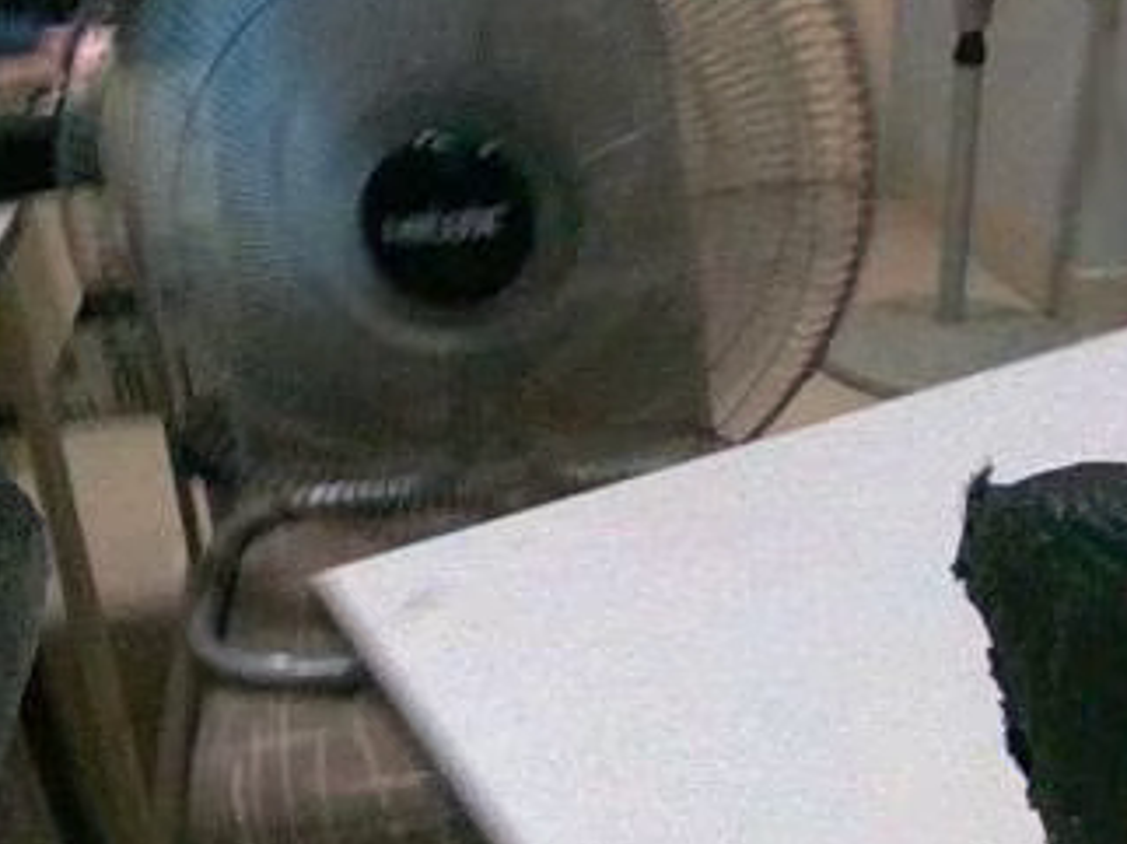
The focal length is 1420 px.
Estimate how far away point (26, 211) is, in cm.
86.9
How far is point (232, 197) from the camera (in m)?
0.75
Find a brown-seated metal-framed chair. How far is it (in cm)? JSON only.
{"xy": [341, 796], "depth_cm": 75.6}
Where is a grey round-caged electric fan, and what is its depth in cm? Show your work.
Location: (470, 148)
Endpoints: (123, 215), (846, 18)
Apparent span = √((846 - 123)² + (215 - 18)²) = 749 px
Actual span ≈ 38.9 cm
Depth = focal length × actual span / apparent span = 1420 × 38.9 / 749 = 73.7 cm
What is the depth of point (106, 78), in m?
0.76
